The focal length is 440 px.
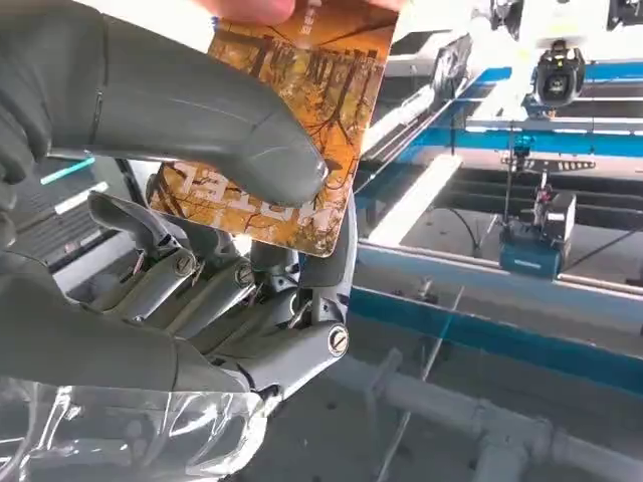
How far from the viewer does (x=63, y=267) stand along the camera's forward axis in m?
2.623

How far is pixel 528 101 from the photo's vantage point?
1.976 meters

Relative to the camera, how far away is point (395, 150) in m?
3.867

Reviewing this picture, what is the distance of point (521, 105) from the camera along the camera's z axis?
1995 millimetres

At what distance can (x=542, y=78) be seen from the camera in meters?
1.900

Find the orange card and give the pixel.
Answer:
[337,98]

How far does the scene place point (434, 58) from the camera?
5.004 meters

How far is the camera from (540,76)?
1.893m

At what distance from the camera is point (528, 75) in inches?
74.99
